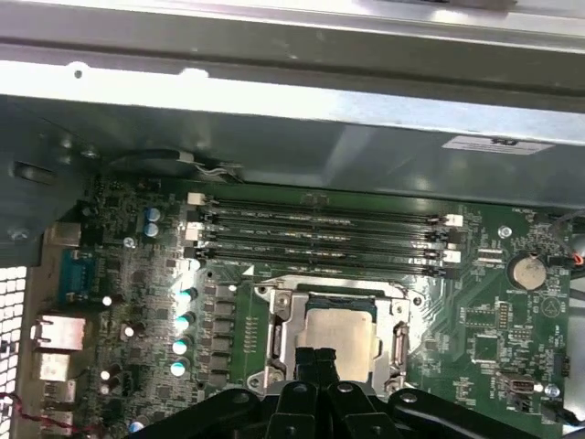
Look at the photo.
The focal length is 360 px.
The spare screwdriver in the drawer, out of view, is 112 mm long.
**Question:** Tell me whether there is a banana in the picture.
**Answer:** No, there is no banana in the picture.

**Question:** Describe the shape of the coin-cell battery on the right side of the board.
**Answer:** It is round and flat, like a coin.

**Question:** Figure out the depth difference between pixel (550, 38) and the closer green motherboard at (494, 319)
(in cm)
**Answer:** Approx. 3.6cm.

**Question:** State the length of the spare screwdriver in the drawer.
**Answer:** 112 mm

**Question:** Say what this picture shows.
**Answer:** It shows the inside of an open metal computer case with a green circuit board, a processor and memory slots, and a black gripper at the bottom edge.

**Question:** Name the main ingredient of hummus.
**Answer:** Chickpeas

